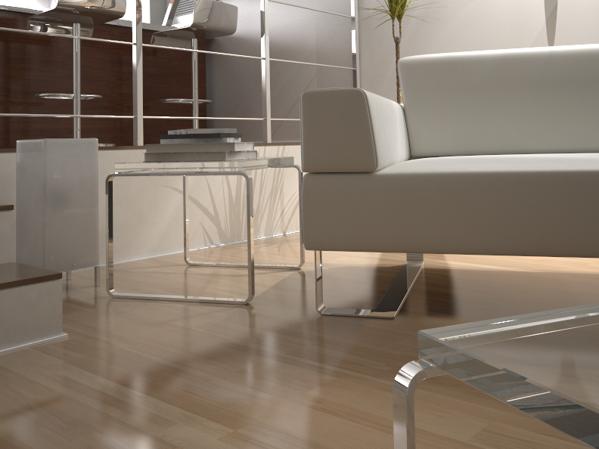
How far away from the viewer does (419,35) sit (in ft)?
11.4

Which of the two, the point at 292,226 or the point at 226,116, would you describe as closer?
the point at 292,226

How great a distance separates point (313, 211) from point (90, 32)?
2506 millimetres

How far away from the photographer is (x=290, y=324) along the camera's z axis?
5.60 ft

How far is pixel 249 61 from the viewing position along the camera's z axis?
4.33 m

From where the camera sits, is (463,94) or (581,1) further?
(581,1)

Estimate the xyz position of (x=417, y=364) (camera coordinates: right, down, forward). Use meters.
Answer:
(0.12, 0.14, 0.71)

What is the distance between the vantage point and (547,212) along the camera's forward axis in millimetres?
1464

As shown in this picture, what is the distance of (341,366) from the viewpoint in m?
1.39

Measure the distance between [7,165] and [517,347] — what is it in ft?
6.61

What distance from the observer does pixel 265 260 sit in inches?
103

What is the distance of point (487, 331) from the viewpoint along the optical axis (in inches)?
28.1

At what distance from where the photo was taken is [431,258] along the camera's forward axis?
8.43 feet

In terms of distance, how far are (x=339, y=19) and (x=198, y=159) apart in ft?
7.07

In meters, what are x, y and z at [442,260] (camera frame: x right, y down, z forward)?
(0.53, 0.13, 2.53)

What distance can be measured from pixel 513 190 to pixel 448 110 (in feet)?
2.22

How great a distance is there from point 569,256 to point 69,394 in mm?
1048

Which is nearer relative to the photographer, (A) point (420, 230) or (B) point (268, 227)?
(A) point (420, 230)

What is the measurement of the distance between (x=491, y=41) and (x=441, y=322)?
1986mm

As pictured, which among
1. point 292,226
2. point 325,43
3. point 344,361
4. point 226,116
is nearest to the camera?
point 344,361

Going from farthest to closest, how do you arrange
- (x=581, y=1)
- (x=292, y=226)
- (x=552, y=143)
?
1. (x=292, y=226)
2. (x=581, y=1)
3. (x=552, y=143)

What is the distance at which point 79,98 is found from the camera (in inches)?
132

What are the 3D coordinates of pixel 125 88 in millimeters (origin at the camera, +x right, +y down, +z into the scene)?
(-1083, -842, 4035)
